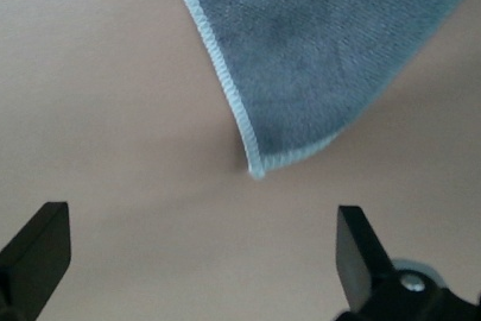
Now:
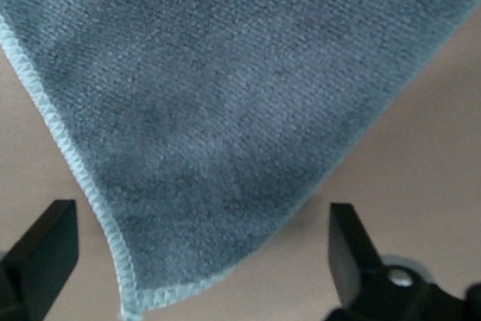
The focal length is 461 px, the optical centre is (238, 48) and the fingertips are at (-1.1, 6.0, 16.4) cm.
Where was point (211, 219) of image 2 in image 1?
[318, 99]
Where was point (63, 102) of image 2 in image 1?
[214, 13]
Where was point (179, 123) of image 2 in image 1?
[296, 29]
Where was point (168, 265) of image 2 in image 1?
[283, 137]
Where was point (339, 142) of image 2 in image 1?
[415, 35]
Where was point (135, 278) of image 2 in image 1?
[258, 147]
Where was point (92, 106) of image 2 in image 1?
[236, 14]
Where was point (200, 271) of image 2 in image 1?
[309, 138]
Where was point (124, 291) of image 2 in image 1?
[250, 156]
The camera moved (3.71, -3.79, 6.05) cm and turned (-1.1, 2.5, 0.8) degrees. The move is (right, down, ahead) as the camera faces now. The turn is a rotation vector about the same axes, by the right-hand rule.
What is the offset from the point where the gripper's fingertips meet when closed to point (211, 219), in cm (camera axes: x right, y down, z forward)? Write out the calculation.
In image 1: (318, 99)
Lens distortion: small
With the camera's turn undone = (318, 99) rotated by (1.1, -2.5, -0.8) degrees = (298, 89)
Disparity in y = 89 − 219 = -130 px
Pixels from centre = 89 − 48 = 41 px
Depth = (focal length × move down − pixels from centre × move ahead) ÷ disparity = (461 × (-3.79) − 41 × 6.05) ÷ (-130) = (-1747.19 − 248.05) ÷ (-130) = -1995.24 ÷ (-130) = 15.3 cm
Right of the camera = (x − centre x) × depth ÷ focal length = (211 − 238) × 15.3 ÷ 461 = -0.9 cm
Down from the camera = (y − centre y) × depth ÷ focal length = (219 − 48) × 15.3 ÷ 461 = 5.7 cm
Offset = (right, down, depth) − fingertips = (-0.9, 5.7, 15.3) − (-1.1, 6.0, 16.4) = (0.2, -0.3, -1.1) cm
Between the fingers? yes
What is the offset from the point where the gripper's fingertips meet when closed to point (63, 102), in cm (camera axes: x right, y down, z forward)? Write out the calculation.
In image 1: (214, 13)
Lens distortion: small
With the camera's turn undone = (214, 13) rotated by (1.1, -2.5, -0.8) degrees = (193, 4)
Disparity in x = 193 − 63 = 130 px
Pixels from centre = 193 − 238 = -45 px
Depth = (focal length × move right − pixels from centre × move ahead) ÷ disparity = (461 × 3.71 − (-45) × 6.05) ÷ 130 = (1710.31 − (-272.25)) ÷ 130 = 1982.56 ÷ 130 = 15.3 cm
Right of the camera = (x − centre x) × depth ÷ focal length = (63 − 238) × 15.3 ÷ 461 = -5.8 cm
Down from the camera = (y − centre y) × depth ÷ focal length = (102 − 48) × 15.3 ÷ 461 = 1.8 cm
Offset = (right, down, depth) − fingertips = (-5.8, 1.8, 15.3) − (-1.1, 6.0, 16.4) = (-4.7, -4.2, -1.1) cm
Between the fingers? no
